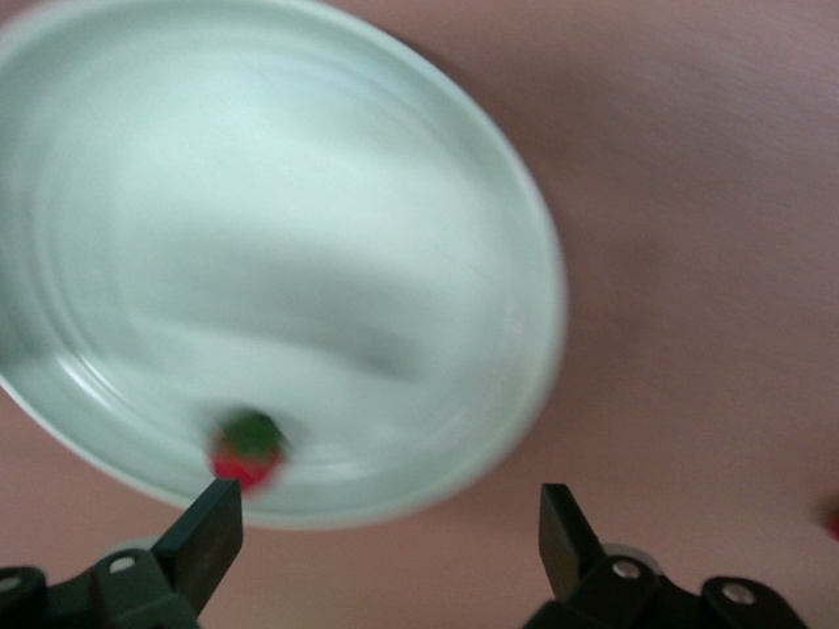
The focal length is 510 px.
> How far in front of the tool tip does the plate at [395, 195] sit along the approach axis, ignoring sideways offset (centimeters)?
1.3cm
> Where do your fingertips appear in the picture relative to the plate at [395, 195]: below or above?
below
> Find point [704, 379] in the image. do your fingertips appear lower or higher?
lower
